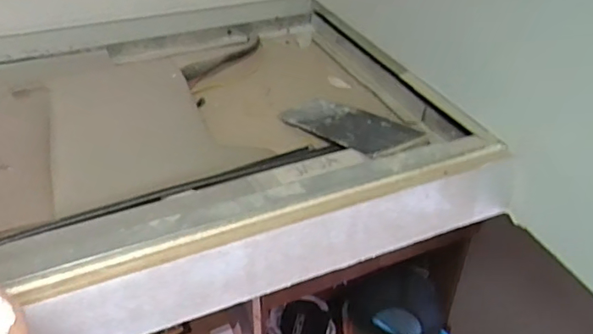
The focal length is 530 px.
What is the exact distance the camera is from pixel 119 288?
42.1 cm

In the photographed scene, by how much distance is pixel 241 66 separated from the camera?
2.575 feet

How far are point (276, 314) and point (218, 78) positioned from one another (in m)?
0.921

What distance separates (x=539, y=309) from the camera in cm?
127.0

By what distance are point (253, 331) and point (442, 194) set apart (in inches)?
35.22

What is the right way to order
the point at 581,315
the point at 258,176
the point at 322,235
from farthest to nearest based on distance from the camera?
1. the point at 581,315
2. the point at 258,176
3. the point at 322,235

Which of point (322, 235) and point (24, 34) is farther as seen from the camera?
point (24, 34)

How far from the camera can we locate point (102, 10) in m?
0.783

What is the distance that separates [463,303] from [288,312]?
0.528 metres

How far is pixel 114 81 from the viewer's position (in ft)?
2.264

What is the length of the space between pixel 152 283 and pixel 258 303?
2.736 ft

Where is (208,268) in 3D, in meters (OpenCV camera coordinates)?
(-0.074, 0.085, 0.447)

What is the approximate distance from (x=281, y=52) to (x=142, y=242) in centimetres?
45.8

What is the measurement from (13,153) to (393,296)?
620 mm

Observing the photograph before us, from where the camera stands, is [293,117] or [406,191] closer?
[406,191]

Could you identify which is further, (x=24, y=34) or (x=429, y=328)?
(x=429, y=328)

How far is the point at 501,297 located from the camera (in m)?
1.419

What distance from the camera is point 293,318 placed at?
1489 millimetres

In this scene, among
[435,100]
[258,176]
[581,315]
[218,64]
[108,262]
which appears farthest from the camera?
[581,315]

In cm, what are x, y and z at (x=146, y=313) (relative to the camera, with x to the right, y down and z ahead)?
(-12.6, 12.3, 44.8)

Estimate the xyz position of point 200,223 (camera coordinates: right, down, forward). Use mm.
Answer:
(-83, 49, 461)

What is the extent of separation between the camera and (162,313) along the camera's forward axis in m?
0.456

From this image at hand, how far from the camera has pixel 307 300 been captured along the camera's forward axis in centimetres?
153.8
